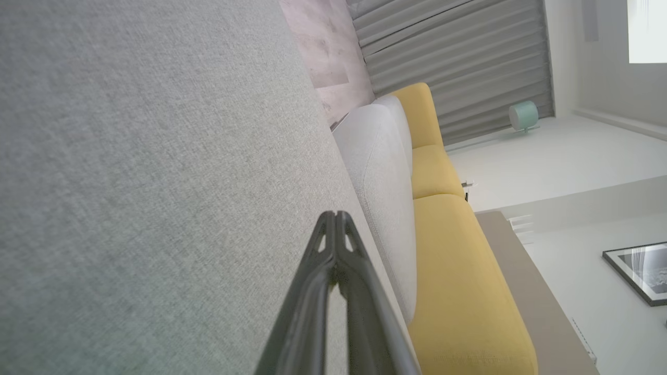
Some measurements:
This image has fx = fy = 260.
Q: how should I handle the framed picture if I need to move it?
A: Hold the frame by both sides, keep it level.
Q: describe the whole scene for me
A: The view is tilted, with a big light grey fabric surface filling the left side and the gripper's dark fingers at the bottom. Beyond it are yellow upholstered seating and a grey cushion, with a grey pleated curtain at the back. On the right is a pale wall with a framed picture.
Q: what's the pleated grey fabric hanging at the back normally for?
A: It's a curtain, normally drawn across a window to block light and give privacy.
Q: Need the closer of the yellow sofa seat at (459, 280) and the surface at (601, 301) to the camera.
A: The yellow sofa seat at (459, 280)
Q: Quick one: how much further out is the pleated curtain at (454, 52) than the surface at (511, 255)?
A: Approximately 1612 mm
